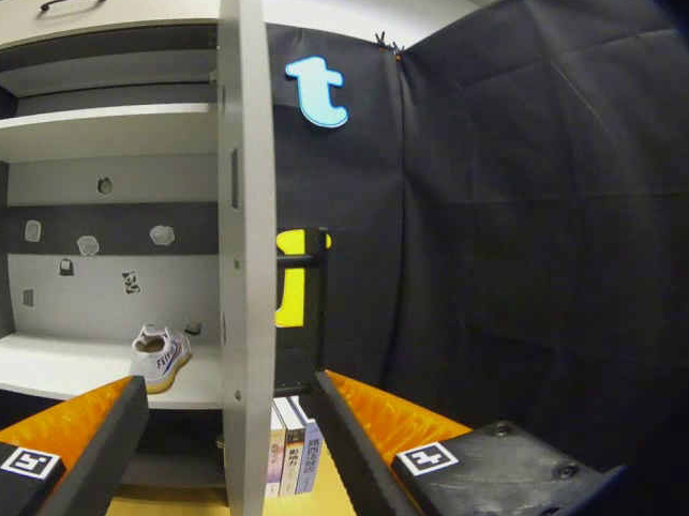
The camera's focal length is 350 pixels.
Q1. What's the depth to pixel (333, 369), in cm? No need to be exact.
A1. I'd say 112 centimetres.

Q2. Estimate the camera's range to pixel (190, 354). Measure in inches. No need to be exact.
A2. I'd estimate 22 inches.

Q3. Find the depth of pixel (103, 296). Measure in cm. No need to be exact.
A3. Somewhere near 58 centimetres.

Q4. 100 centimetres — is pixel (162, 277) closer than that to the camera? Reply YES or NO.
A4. YES

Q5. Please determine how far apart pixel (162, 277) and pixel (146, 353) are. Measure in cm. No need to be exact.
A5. Roughly 27 centimetres.

